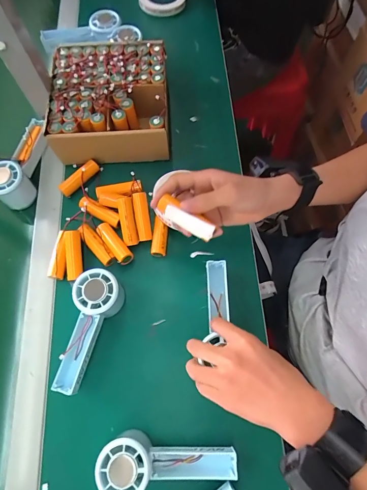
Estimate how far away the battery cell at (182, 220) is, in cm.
33.7
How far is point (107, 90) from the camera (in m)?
0.478
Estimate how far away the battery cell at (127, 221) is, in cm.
45.3
